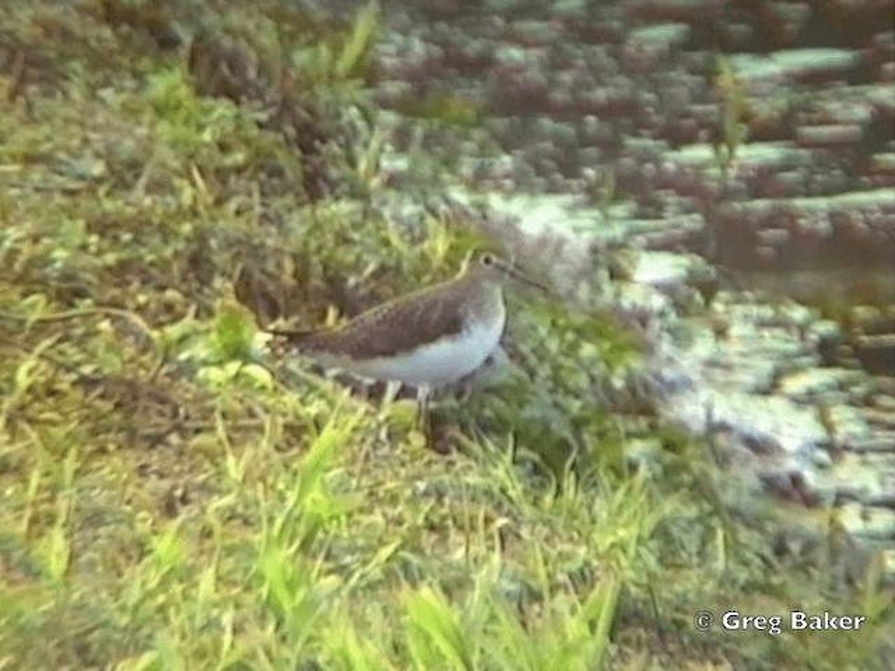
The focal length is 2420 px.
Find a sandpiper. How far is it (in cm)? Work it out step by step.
Location: (421, 332)
Endpoints: (318, 362), (544, 287)
Apparent size = √((544 - 318)² + (362 - 287)²) = 238 px
Physical size ≈ 17.3 cm
Distance from the camera = focal length × physical size / apparent size = 2420 × 17.3 / 238 = 175.9 cm
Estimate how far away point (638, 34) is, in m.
1.876
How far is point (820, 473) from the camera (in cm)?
178.9
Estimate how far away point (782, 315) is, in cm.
182.1
